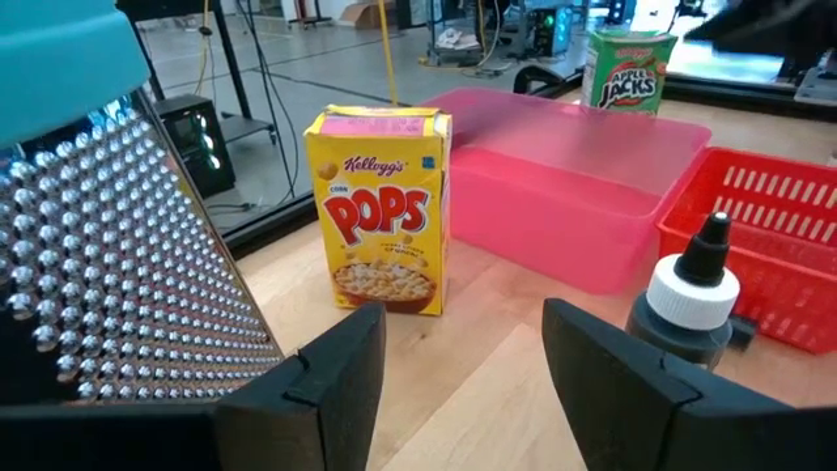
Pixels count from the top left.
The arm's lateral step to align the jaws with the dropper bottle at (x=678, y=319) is 8.4 cm right.
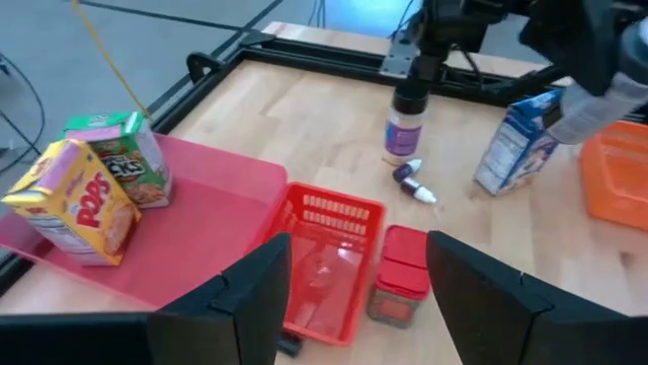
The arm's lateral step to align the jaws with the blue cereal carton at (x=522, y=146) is 20.8 cm right.
